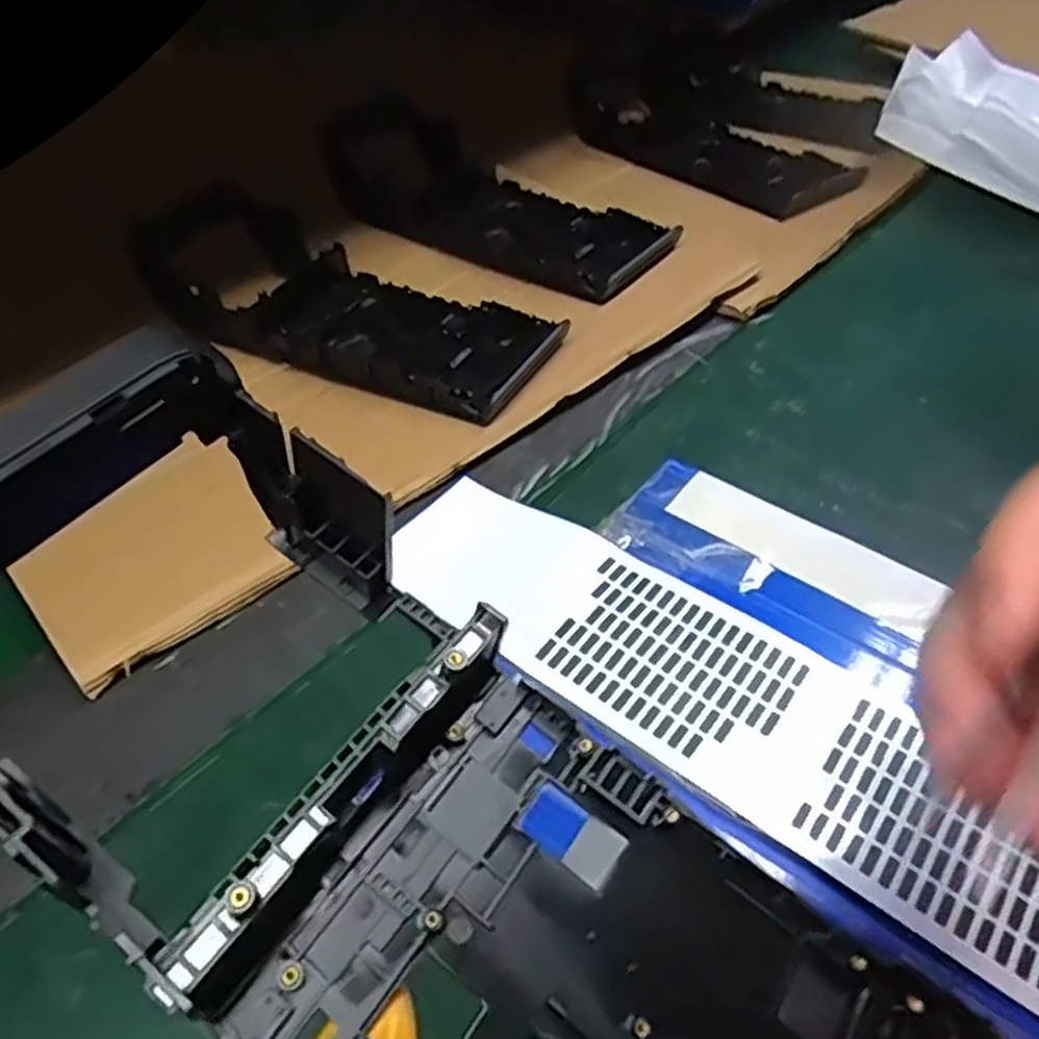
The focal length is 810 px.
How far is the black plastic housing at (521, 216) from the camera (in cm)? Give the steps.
Edges: (320, 130), (636, 279)
True size ~ 20.6 cm
Size in pixels = sqrt((636 - 320)**2 + (279 - 130)**2) = 349 px
Depth = focal length * true size / size in pixels = 810 * 20.6 / 349 = 47.8 cm
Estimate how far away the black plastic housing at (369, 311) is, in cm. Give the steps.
Edges: (130, 228), (522, 389)
True size ~ 21.0 cm
Size in pixels = sqrt((522 - 130)**2 + (389 - 228)**2) = 424 px
Depth = focal length * true size / size in pixels = 810 * 21.0 / 424 = 40.1 cm
